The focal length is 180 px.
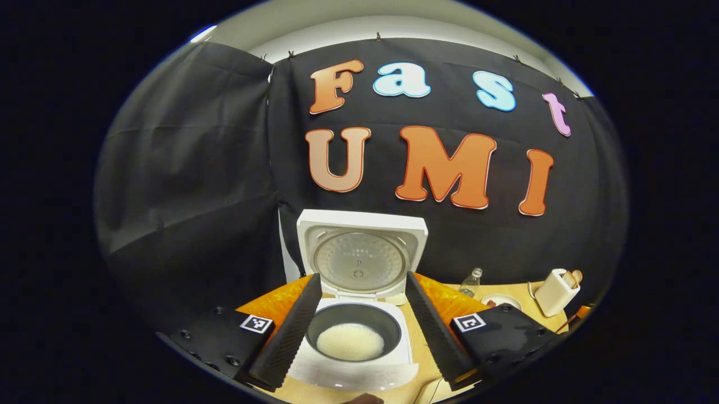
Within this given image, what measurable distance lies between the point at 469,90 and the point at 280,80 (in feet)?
3.36

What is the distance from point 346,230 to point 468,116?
0.63m

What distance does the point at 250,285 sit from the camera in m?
0.77

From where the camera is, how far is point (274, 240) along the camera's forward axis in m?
0.98

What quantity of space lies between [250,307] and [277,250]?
41.92 inches

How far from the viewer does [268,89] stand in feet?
2.56

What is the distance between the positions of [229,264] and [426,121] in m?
1.09

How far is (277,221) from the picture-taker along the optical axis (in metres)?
0.99

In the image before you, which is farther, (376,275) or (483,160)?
(483,160)

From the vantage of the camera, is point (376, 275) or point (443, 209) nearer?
point (376, 275)

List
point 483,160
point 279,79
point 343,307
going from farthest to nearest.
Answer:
point 279,79 → point 483,160 → point 343,307

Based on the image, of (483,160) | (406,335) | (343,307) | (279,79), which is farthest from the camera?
(279,79)

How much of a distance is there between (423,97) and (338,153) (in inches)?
17.94

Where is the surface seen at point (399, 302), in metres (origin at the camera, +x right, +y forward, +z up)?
(0.143, 0.546, -0.396)

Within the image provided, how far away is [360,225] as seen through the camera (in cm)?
29.9

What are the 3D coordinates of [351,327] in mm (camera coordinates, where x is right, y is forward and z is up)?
(-21, 377, -377)

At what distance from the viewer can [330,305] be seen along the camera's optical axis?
1.234 feet

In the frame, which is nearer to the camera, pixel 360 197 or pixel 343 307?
pixel 343 307

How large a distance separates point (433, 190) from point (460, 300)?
1.916 feet

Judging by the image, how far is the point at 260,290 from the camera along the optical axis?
85.0 centimetres

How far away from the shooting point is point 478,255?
60.1 cm

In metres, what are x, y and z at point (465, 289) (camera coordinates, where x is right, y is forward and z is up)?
(0.316, 0.414, -0.289)

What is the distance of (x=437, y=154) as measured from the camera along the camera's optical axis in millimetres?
580
